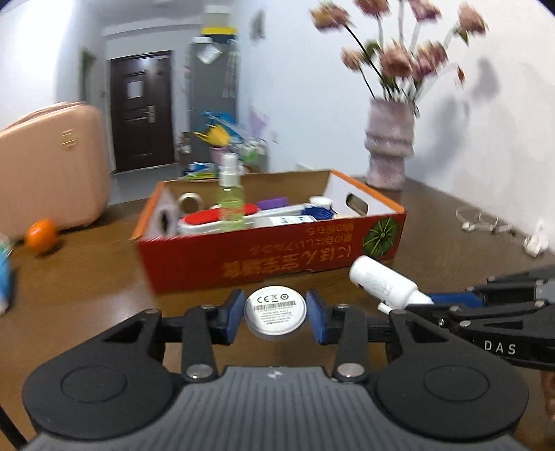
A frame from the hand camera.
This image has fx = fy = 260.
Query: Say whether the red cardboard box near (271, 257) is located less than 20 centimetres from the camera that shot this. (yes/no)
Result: No
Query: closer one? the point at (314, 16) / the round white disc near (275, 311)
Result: round white disc near (275, 311)
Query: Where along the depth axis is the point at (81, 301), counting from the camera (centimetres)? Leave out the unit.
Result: 23.8
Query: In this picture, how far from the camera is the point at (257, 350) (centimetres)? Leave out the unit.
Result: 20.7
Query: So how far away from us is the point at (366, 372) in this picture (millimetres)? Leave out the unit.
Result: 57
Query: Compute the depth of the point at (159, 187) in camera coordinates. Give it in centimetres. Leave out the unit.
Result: 38.0
